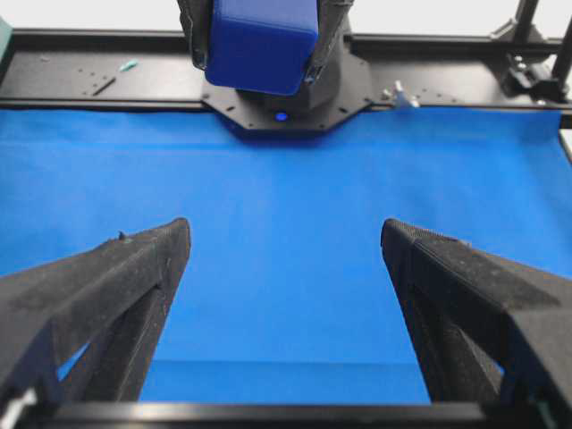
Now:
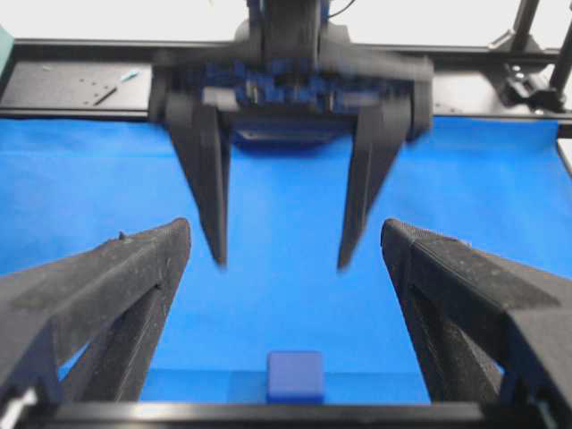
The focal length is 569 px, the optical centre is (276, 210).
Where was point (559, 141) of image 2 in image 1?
[562, 132]
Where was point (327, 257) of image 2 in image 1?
[326, 249]
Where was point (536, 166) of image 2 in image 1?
[538, 157]
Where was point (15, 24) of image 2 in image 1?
[14, 14]
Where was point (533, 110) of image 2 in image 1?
[535, 100]
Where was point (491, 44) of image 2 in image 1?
[493, 33]
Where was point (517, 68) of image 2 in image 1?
[519, 58]
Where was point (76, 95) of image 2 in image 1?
[75, 85]
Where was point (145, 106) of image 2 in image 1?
[145, 97]
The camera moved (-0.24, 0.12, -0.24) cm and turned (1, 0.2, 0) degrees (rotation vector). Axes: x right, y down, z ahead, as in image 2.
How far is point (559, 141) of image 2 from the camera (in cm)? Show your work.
In image 1: (562, 132)
Lens distortion: small
Without the rotation = (562, 132) rotated by (-1, -0.2, 0) degrees = (559, 142)
Disparity in y = 142 - 141 = 1 px, too small to triangulate
Estimated depth ≈ 67.4 cm
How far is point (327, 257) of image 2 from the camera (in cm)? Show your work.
In image 1: (326, 249)
Lens distortion: small
Without the rotation = (326, 249) rotated by (-1, -0.2, 0) degrees = (324, 259)
Disparity in x = 324 - 327 = -3 px, too small to triangulate
Estimated depth ≈ 53.9 cm
